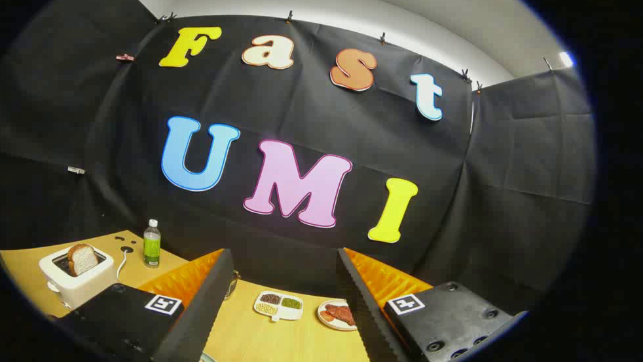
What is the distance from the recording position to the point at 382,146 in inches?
31.66

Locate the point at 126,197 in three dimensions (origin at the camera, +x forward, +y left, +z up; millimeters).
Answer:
(679, 878, -107)

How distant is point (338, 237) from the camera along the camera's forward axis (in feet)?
2.579

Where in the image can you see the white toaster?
(80,282)

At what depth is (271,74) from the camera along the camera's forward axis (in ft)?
2.478

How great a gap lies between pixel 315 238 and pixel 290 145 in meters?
0.402

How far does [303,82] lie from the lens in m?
0.770

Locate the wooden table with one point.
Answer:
(258, 341)

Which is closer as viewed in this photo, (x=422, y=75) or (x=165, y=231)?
(x=165, y=231)

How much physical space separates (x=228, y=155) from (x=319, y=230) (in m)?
0.465

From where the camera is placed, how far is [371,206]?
0.799m

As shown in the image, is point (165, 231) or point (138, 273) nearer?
point (138, 273)

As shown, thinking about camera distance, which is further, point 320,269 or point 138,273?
point 320,269

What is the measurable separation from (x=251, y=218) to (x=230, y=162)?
0.251 meters

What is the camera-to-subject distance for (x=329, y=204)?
2.546 feet

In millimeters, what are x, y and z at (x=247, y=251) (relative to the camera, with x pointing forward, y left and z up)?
(747, 274, -315)

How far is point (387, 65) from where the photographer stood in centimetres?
81.4

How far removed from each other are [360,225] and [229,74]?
2.887 feet

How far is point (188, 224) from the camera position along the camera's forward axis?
72.0 cm

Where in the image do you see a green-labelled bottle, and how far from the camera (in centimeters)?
[151,243], 51.7 centimeters
